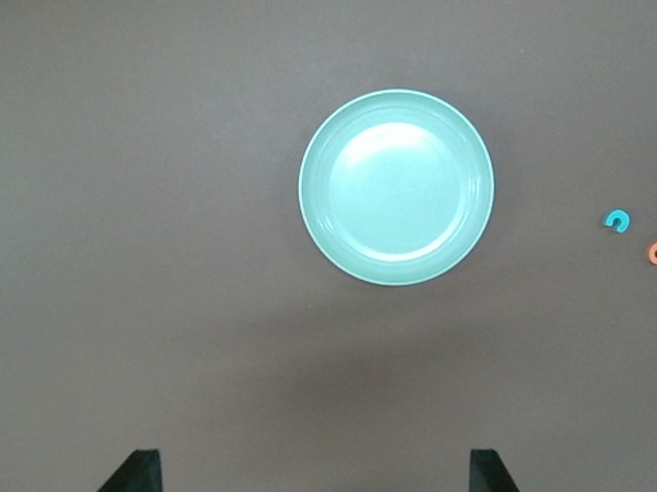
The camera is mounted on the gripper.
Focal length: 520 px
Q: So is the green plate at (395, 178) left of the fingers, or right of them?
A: right
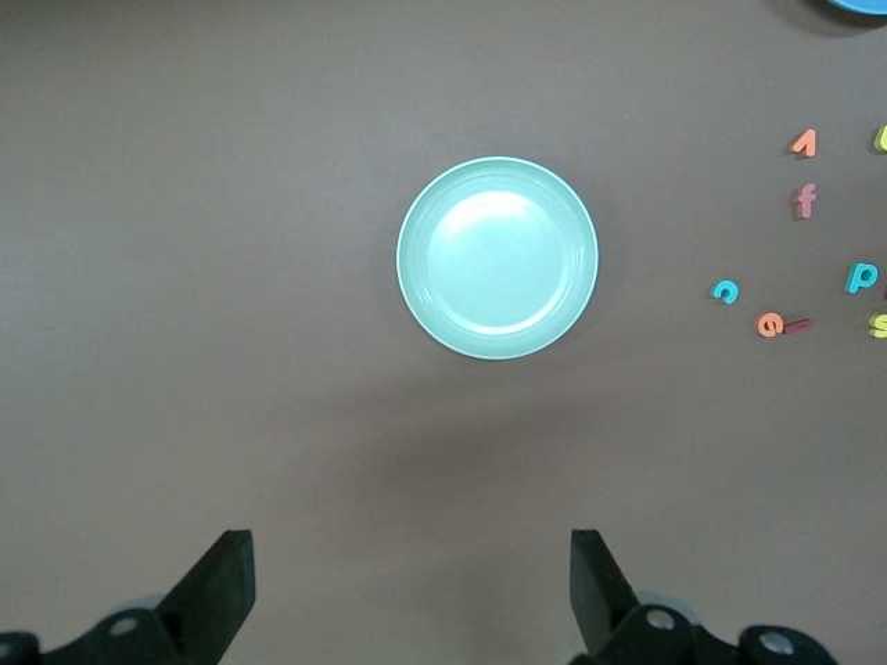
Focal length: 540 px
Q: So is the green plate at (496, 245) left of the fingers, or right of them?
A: right
